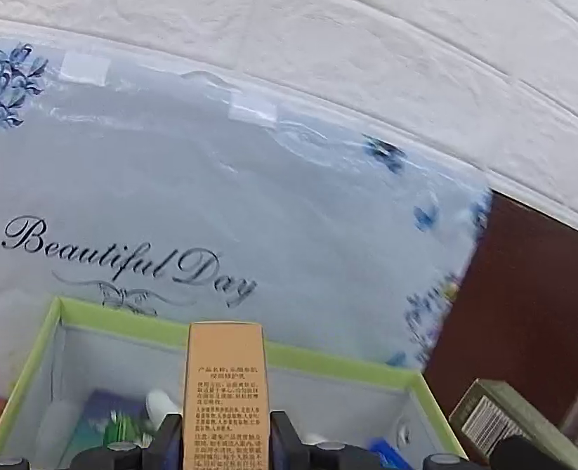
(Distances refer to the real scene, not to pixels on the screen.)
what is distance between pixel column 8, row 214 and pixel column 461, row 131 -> 32.4 centimeters
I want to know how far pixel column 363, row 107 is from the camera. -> 35.5 centimeters
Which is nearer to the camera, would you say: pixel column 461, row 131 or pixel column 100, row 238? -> pixel column 100, row 238
